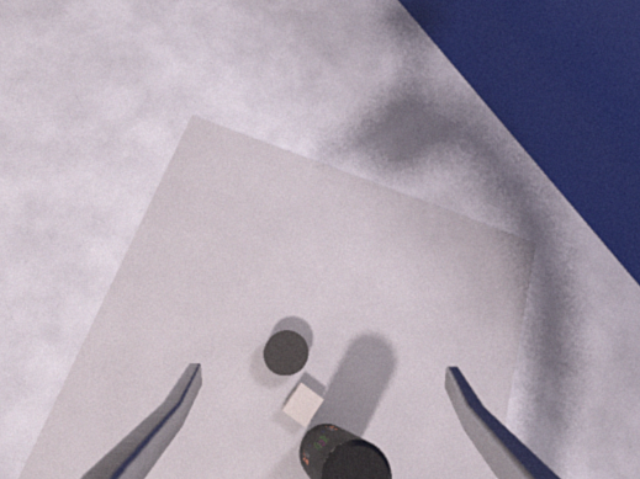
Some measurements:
**Who's farther from the camera here, the can at <347, 470> or the block at <302, 404>? Answer in JSON.**
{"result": "block"}

**Tell me the distance from the viewpoint to the spot at pixel <556, 3>. (in centimeters) Answer in JSON.**
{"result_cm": 56.3}

**Of the spot at pixel <210, 390> and the spot at pixel <564, 20>, which lies nearer to the camera? Answer in JSON.**
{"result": "spot at pixel <210, 390>"}

